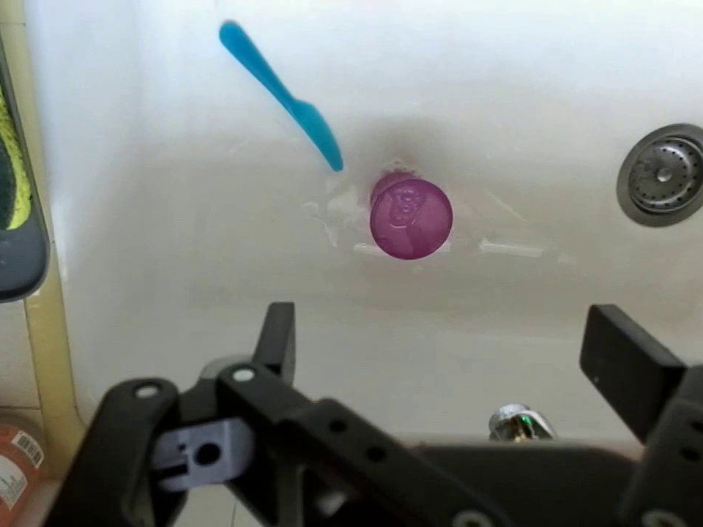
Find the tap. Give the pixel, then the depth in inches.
(x=519, y=421), 9.5 inches
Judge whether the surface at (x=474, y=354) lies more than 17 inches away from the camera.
Yes.
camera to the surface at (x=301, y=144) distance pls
I'd say 21.2 inches.
